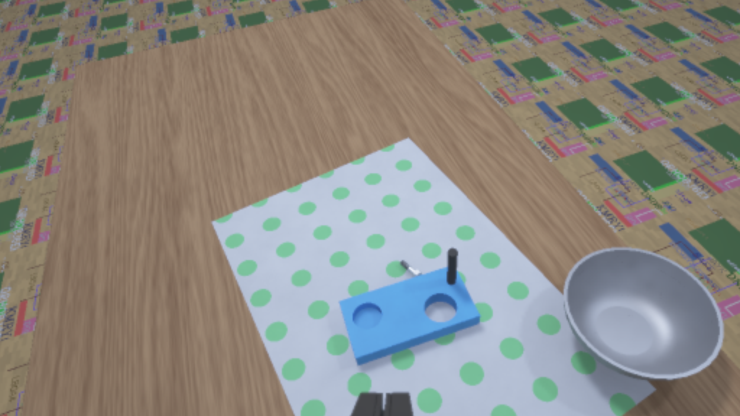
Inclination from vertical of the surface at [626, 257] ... 18 degrees
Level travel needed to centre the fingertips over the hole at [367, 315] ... 16.9 cm
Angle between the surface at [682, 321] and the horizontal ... 51 degrees
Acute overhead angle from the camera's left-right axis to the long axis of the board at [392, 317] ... 16 degrees
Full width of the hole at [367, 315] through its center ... 2.9 cm
